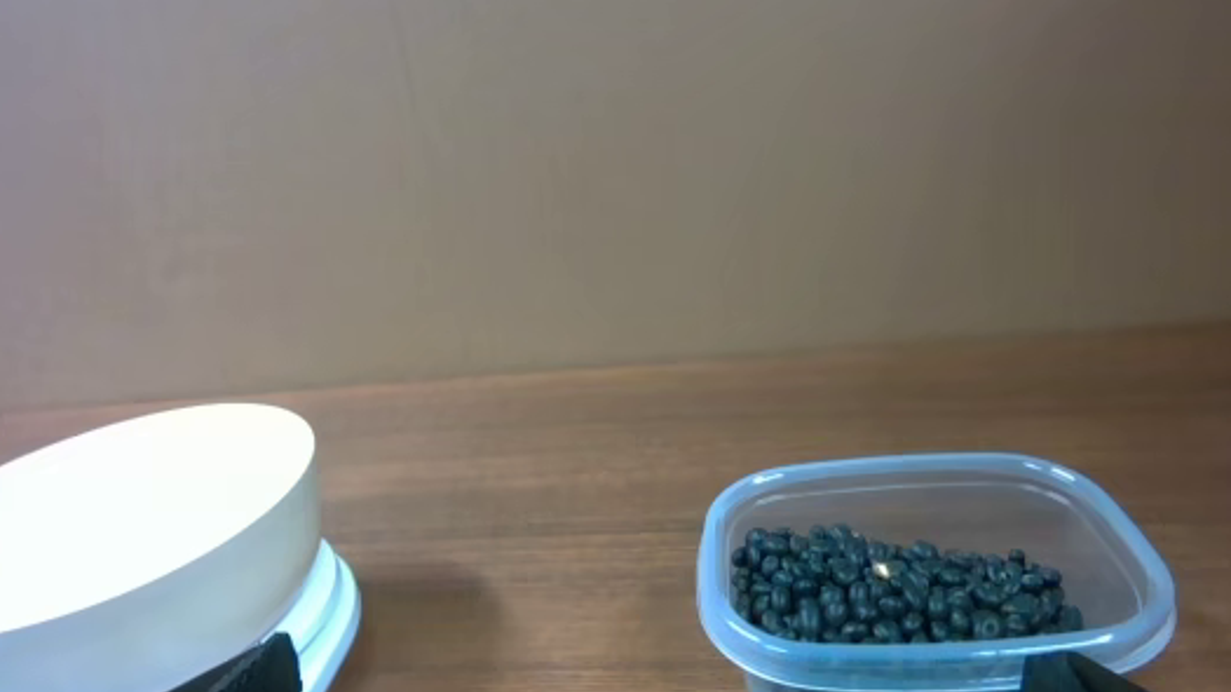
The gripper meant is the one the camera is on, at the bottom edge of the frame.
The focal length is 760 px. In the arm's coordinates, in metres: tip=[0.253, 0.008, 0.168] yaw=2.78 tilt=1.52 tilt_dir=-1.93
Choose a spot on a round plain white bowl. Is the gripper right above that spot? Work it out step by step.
Round plain white bowl: pixel (123, 550)
Going straight down, the gripper lands: below the image
Offset right in the image ≈ -0.284 m
Offset up in the image ≈ 0.225 m
Image right, in the arm's axes = (cos(yaw), sin(yaw)) = (cos(2.78), sin(2.78)) = (-0.935, 0.354)
Image up, in the arm's axes = (-sin(yaw), cos(yaw)) = (-0.354, -0.935)
Move = offset right × image right + offset up × image up = -0.284 × (-0.935, 0.354) + 0.225 × (-0.354, -0.935) = (0.186, -0.311) m
Target = tip + move = (0.253, 0.008) + (0.186, -0.311) = (0.439, -0.303) m
Distance to move = √(0.186² + (-0.311)²) = 0.362 m
Lined up (within 0.02 m)? 0.362 ≥ 0.02, so no
